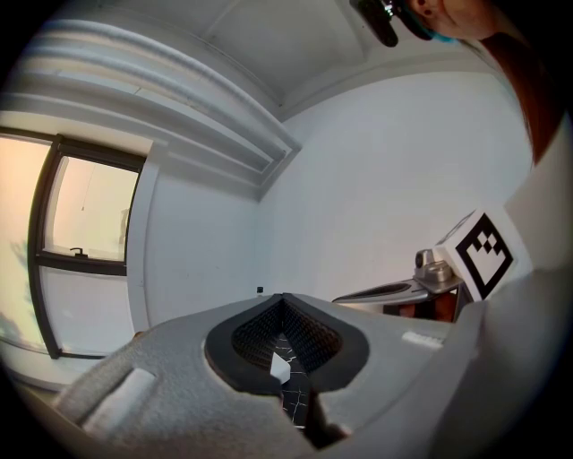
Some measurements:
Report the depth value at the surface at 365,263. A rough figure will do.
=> about 72 cm
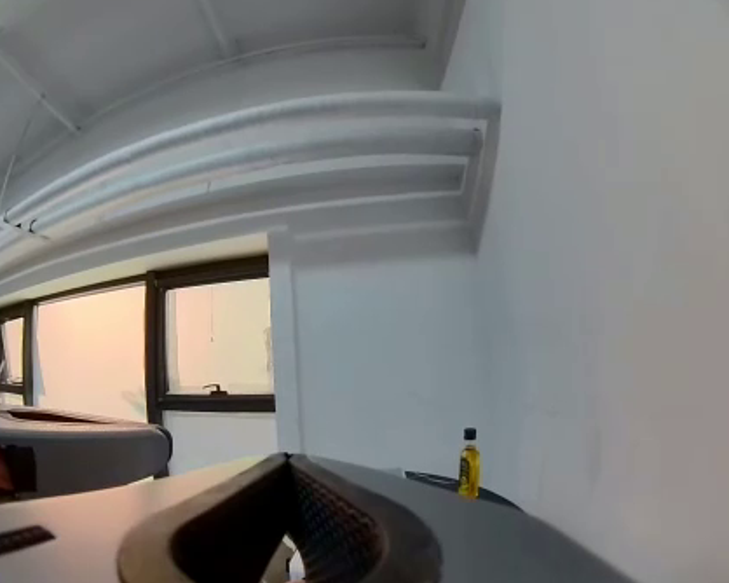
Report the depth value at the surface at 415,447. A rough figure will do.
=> about 115 cm
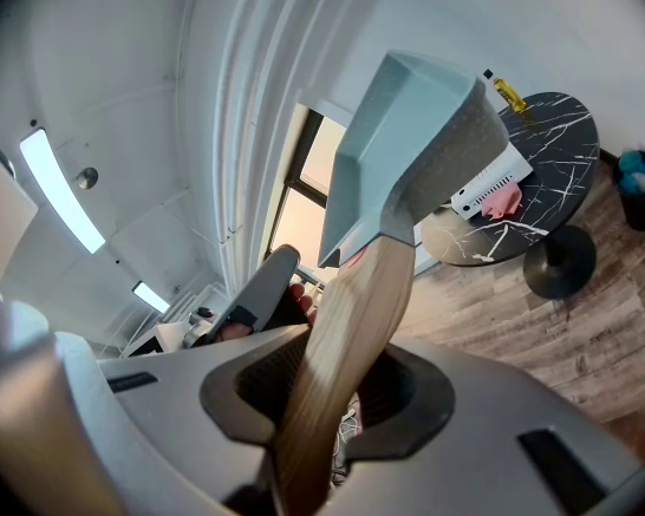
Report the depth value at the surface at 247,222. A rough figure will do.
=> about 236 cm
